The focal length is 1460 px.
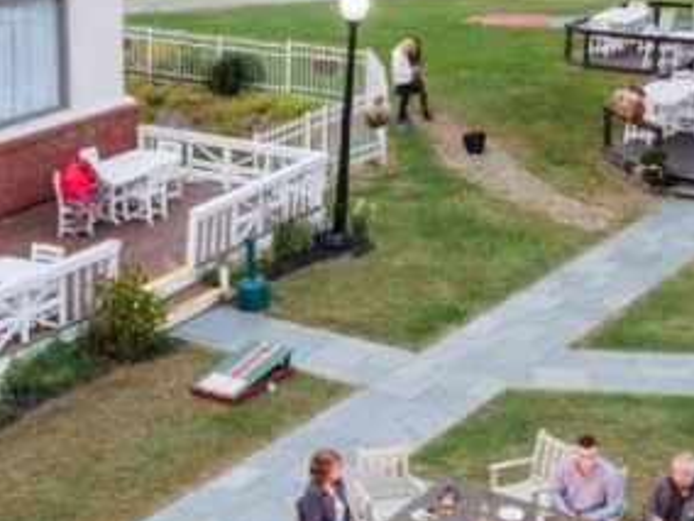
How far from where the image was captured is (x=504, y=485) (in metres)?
12.8

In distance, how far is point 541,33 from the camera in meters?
33.4

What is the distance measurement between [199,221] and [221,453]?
178 inches

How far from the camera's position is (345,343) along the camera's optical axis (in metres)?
16.0

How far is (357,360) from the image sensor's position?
15.5 meters

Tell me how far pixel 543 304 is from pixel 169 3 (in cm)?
2194

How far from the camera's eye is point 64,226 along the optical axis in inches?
722

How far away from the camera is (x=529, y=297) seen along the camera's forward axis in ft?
58.2

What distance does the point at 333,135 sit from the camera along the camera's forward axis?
22702 mm

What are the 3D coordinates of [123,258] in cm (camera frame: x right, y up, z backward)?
(-273, 3, -1770)

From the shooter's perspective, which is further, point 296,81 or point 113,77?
point 296,81

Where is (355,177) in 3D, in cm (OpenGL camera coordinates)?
(11, 125, -2237)

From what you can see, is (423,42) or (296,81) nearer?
(296,81)

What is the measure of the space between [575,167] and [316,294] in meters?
7.30

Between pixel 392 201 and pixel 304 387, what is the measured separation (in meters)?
6.92

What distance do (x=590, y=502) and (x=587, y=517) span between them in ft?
0.64

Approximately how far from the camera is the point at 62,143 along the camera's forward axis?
1950 centimetres

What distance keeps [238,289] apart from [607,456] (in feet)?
17.0

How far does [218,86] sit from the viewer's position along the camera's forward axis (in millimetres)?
26120

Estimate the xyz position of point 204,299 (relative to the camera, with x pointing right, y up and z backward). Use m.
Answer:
(-1.65, -0.45, -16.82)

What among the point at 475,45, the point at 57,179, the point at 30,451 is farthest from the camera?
the point at 475,45

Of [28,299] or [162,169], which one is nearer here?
[28,299]

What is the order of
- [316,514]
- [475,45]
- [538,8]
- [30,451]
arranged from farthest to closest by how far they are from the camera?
[538,8] → [475,45] → [30,451] → [316,514]
